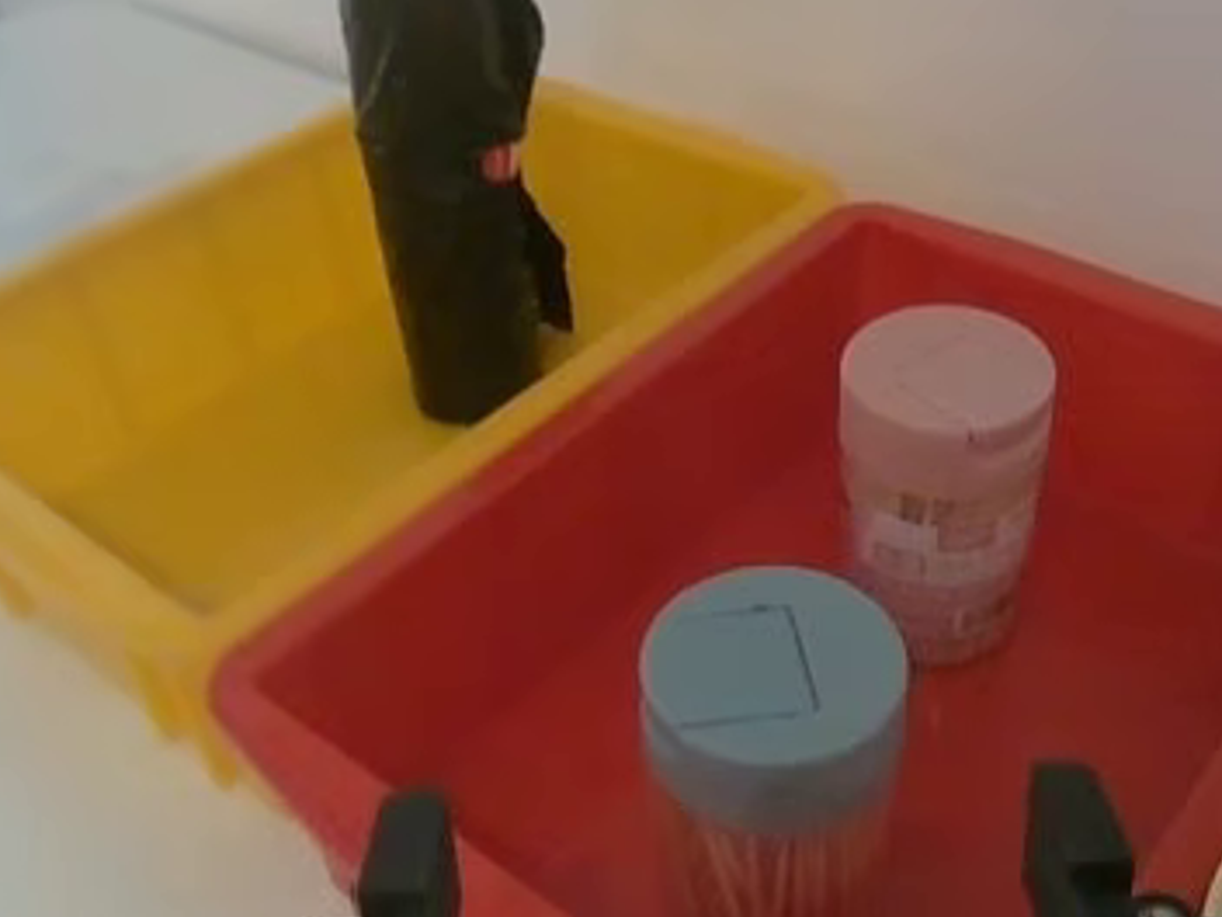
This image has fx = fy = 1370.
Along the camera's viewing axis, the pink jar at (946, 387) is 306 mm out.
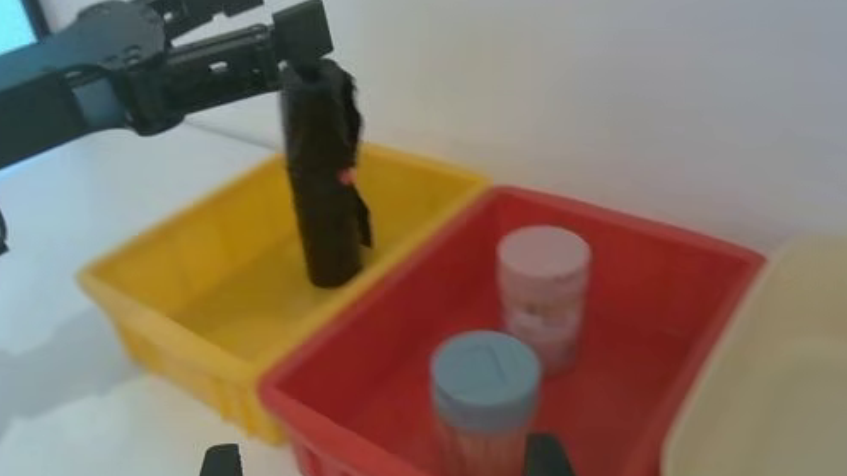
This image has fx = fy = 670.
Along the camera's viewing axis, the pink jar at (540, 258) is 367 mm out.
